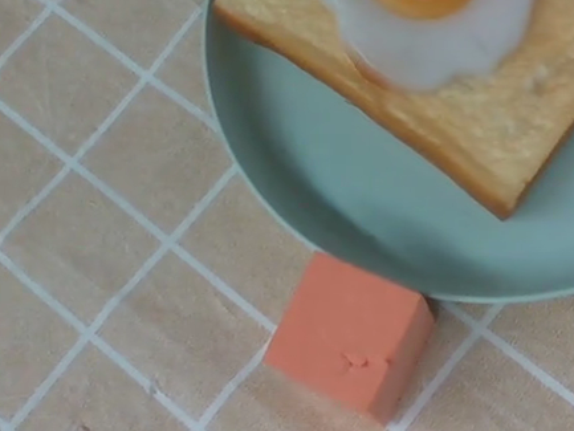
How far from the camera would you say the spot at 267,21 is? Answer in a sentence. Answer: The z-distance from the camera to the spot at 267,21 is 0.379 m.
How far from the camera would you say the spot at 357,291 is? Answer in a sentence. Answer: The z-distance from the camera to the spot at 357,291 is 0.339 m.
How far from the camera would you say the spot at 235,320 is? Answer in a sentence. Answer: The z-distance from the camera to the spot at 235,320 is 0.380 m.
How far from the camera would you say the spot at 23,406 is? Answer in a sentence. Answer: The z-distance from the camera to the spot at 23,406 is 0.386 m.
How far from the camera would you say the spot at 257,131 is? Answer in a sentence. Answer: The z-distance from the camera to the spot at 257,131 is 0.391 m.
How far from the camera would you say the spot at 455,57 is? Answer in a sentence. Answer: The z-distance from the camera to the spot at 455,57 is 0.365 m.
depth from camera for the spot at 448,200
Answer in a sentence. Answer: The depth of the spot at 448,200 is 0.377 m.
What distance is there between the spot at 257,131 and the spot at 23,406? Answer in a sentence. Answer: Between the spot at 257,131 and the spot at 23,406, the distance is 0.117 m.
